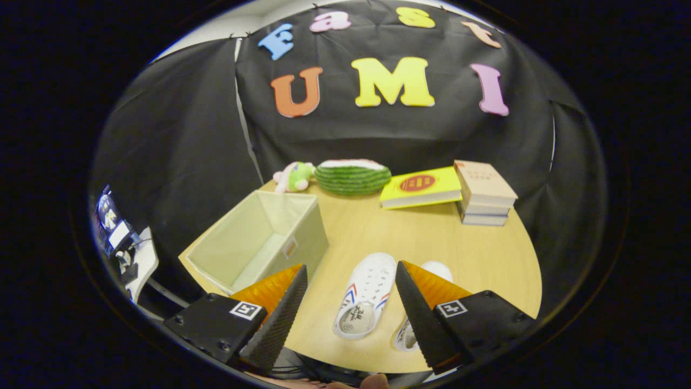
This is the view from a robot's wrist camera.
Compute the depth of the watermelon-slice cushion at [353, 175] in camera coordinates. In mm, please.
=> roughly 596mm
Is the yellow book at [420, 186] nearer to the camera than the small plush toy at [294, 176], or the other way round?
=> the yellow book
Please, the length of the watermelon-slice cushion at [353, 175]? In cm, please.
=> roughly 28.7cm
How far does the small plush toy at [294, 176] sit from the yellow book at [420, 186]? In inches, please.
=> roughly 19.1in
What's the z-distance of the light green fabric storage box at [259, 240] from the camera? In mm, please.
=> roughly 443mm
